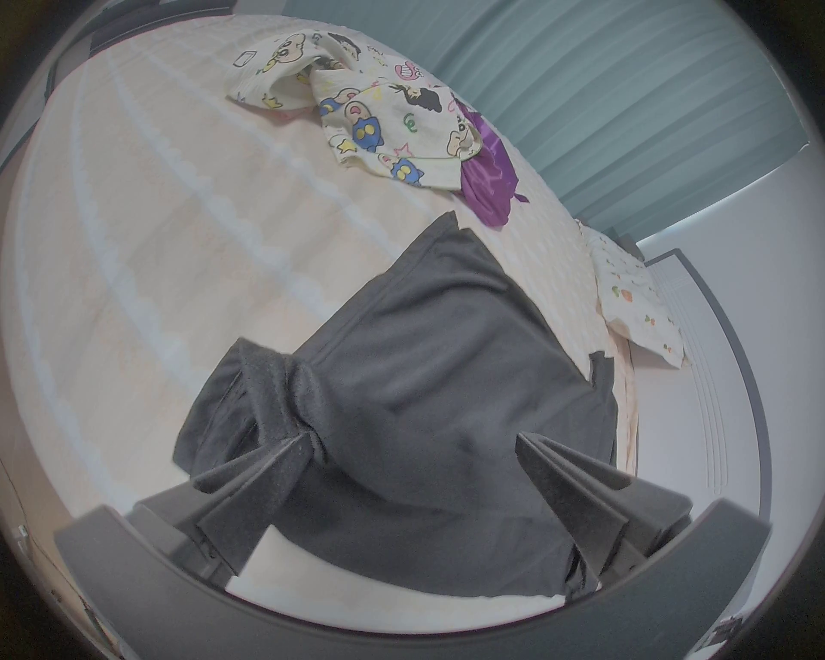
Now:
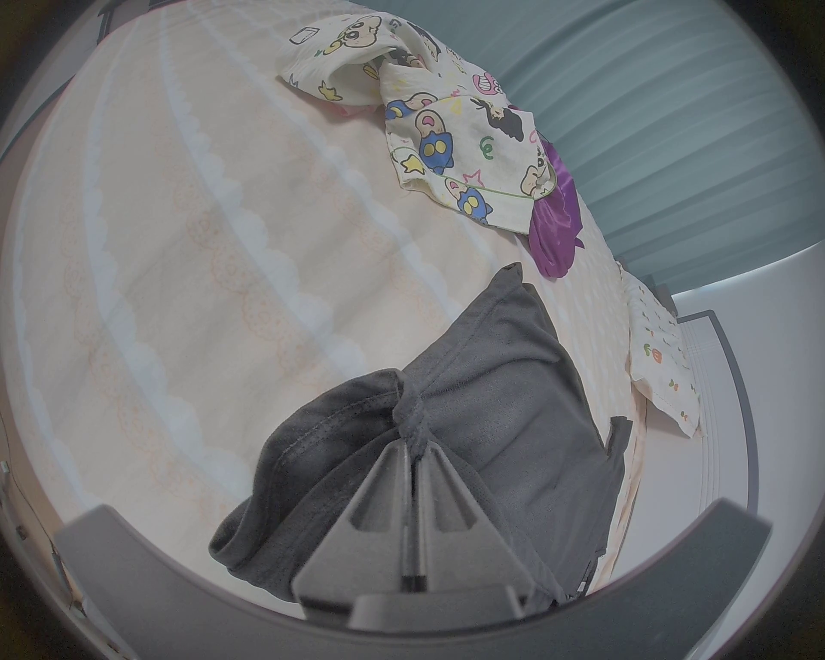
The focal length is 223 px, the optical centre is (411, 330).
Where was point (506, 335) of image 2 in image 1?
[447, 266]
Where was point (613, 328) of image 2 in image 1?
[576, 275]
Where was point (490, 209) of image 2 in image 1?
[422, 173]
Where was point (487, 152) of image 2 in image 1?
[411, 127]
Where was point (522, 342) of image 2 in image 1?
[465, 271]
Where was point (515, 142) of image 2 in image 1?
[435, 114]
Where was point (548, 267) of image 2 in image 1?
[488, 216]
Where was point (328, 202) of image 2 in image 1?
[280, 182]
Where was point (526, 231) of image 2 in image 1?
[459, 187]
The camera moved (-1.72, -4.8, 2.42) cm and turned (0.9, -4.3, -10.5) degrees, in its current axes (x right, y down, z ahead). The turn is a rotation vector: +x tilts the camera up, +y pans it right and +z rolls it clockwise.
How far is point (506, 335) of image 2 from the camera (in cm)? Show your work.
Same point in image 1: (447, 266)
Lens distortion: small
With the camera's turn undone = (447, 266) rotated by (-0.9, 4.3, 10.5) degrees = (475, 278)
Disparity in y = 278 - 335 = -57 px
Pixels from centre = 278 - 330 = -52 px
Depth = (focal length × move down - pixels from centre × move ahead) / disparity = (223 × (-4.8) - (-52) × 2.42) / (-57) = (-1070.4 - (-125.84)) / (-57) = -944.56 / (-57) = 16.6 cm
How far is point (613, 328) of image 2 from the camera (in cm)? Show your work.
Same point in image 1: (576, 275)
Lens distortion: too large to triangulate
Depth by eye ≈ 43.2 cm
